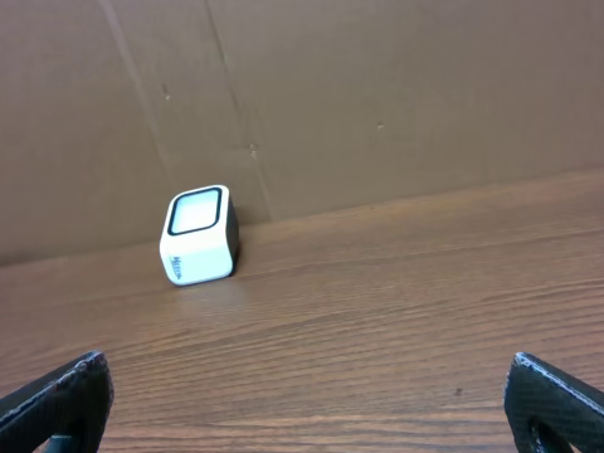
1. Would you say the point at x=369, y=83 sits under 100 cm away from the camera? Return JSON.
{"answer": true}
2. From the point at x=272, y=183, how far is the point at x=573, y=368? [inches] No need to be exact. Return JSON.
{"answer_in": 18}
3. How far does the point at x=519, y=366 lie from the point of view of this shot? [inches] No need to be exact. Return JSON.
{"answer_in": 4}
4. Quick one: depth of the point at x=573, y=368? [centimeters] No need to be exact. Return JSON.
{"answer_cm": 29}
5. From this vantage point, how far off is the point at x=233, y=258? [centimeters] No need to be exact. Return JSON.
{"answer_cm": 53}
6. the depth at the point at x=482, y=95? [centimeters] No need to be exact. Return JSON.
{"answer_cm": 54}
